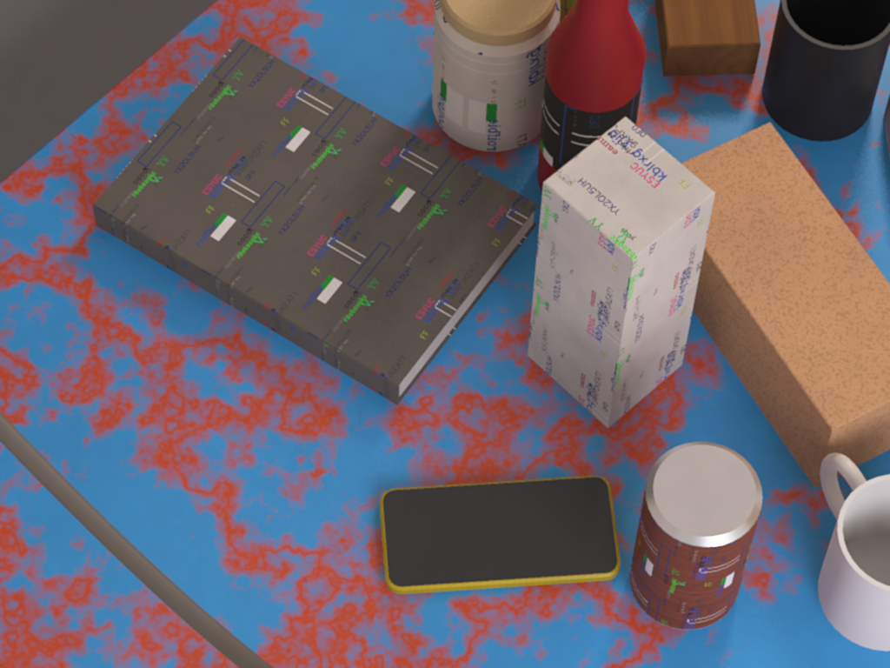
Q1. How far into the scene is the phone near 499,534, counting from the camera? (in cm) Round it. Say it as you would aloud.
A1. one hundred sixty-one centimetres

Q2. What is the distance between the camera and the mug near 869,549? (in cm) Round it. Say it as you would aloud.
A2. one hundred sixty-one centimetres

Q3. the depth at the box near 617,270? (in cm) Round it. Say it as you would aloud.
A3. one hundred fifty centimetres

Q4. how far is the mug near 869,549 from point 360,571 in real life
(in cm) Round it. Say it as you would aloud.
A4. thirty-one centimetres

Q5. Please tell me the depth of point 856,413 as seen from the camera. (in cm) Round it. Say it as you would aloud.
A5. one hundred fifty-seven centimetres

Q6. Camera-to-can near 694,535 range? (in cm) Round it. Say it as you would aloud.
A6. one hundred forty-eight centimetres

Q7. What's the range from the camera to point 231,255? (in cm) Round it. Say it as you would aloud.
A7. one hundred sixty-eight centimetres

